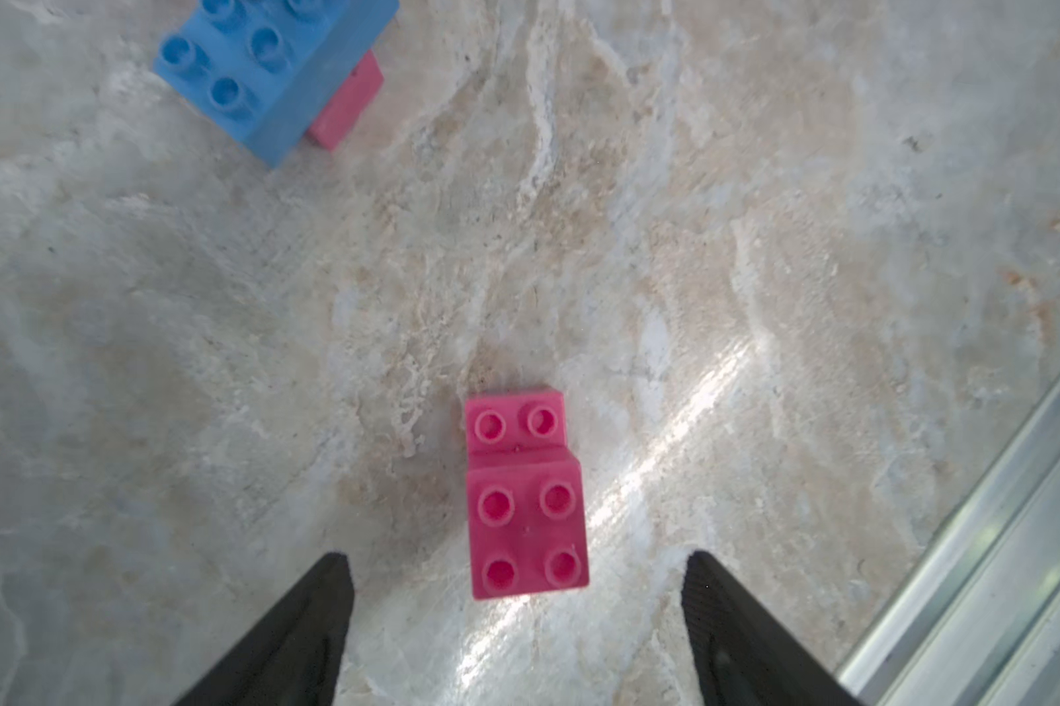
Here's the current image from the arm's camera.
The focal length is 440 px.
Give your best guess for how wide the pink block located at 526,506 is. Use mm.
30
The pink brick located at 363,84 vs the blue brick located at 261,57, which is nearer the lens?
blue brick
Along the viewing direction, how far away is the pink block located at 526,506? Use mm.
117
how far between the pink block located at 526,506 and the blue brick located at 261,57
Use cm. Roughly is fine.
13
